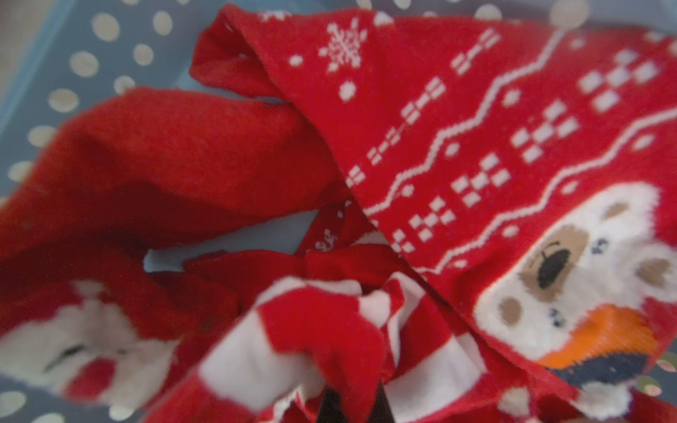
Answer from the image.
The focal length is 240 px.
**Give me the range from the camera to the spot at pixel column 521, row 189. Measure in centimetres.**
It's roughly 7.3 centimetres from the lens.

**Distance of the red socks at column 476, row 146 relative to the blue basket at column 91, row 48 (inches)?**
approx 5.3 inches

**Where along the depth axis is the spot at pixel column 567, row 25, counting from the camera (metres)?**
The depth is 0.059 metres.

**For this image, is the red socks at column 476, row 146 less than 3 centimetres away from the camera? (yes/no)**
no

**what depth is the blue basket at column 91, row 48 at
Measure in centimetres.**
8.2 centimetres.

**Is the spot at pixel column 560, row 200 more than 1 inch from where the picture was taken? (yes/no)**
yes

